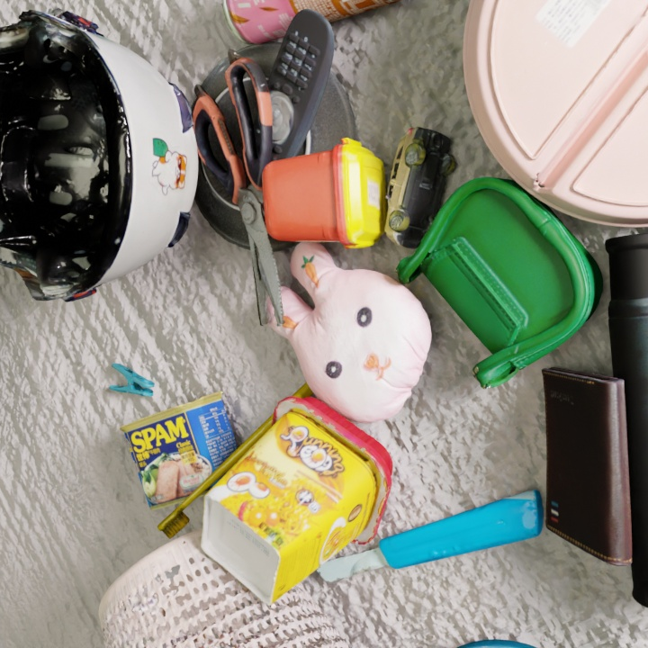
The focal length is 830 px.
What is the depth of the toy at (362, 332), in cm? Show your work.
Endpoints: (279, 290), (426, 359)
Physical size ≈ 13.2 cm
Size in pixels = √((426 − 279)² + (359 − 290)²) = 162 px
Distance = focal length × physical size ÷ size in pixels = 830 × 13.2 ÷ 162 = 67.6 cm
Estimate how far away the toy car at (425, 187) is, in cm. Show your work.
Endpoints: (437, 131), (395, 242)
Physical size ≈ 9.1 cm
Size in pixels = √((437 − 395)² + (242 − 131)²) = 119 px
Distance = focal length × physical size ÷ size in pixels = 830 × 9.1 ÷ 119 = 63.5 cm
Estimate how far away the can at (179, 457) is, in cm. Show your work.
Endpoints: (138, 471), (236, 437)
Physical size ≈ 9.6 cm
Size in pixels = √((236 − 138)² + (471 − 437)²) = 104 px
Distance = focal length × physical size ÷ size in pixels = 830 × 9.6 ÷ 104 = 76.6 cm
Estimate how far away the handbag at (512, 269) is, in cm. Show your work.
Endpoints: (446, 200), (560, 345)
Physical size ≈ 13.2 cm
Size in pixels = √((560 − 446)² + (345 − 200)²) = 184 px
Distance = focal length × physical size ÷ size in pixels = 830 × 13.2 ÷ 184 = 59.5 cm
